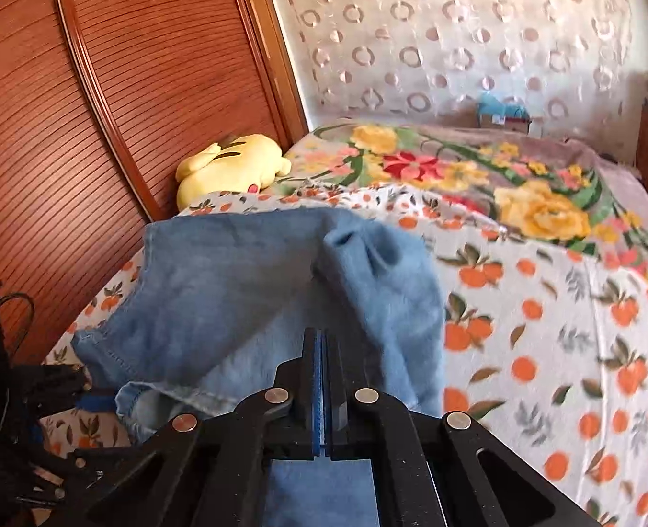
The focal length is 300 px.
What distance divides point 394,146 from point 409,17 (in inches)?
41.62

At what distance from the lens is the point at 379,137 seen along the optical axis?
1.091 m

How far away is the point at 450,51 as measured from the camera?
1.317m

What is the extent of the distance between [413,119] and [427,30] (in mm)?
627

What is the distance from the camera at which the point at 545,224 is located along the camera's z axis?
2.030 feet

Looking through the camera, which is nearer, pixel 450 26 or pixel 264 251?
pixel 264 251

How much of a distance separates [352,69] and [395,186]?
57.27 inches

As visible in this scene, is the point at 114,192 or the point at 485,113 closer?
the point at 114,192

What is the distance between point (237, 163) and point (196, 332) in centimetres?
66.4

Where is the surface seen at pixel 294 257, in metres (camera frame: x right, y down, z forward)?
(-0.026, -0.006, 0.273)

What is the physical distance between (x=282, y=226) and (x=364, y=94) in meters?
1.888

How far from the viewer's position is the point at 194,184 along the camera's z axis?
0.721 m

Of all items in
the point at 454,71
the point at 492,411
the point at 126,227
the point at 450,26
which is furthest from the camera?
the point at 454,71

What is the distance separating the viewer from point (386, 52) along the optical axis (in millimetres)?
1512

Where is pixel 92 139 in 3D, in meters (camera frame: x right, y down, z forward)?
(-0.619, -0.332, 0.575)

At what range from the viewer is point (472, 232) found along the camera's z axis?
0.966 ft

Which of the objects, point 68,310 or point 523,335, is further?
point 68,310

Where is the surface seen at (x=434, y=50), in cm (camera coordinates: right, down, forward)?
(66.0, -125.9, 136.0)

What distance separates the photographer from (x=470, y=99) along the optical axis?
58.13 inches

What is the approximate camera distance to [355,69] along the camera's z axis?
66.63 inches

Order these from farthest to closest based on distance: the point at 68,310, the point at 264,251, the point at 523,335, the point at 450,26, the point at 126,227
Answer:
the point at 450,26 → the point at 126,227 → the point at 68,310 → the point at 264,251 → the point at 523,335

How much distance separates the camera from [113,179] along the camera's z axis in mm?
668

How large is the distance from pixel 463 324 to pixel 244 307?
0.182 m
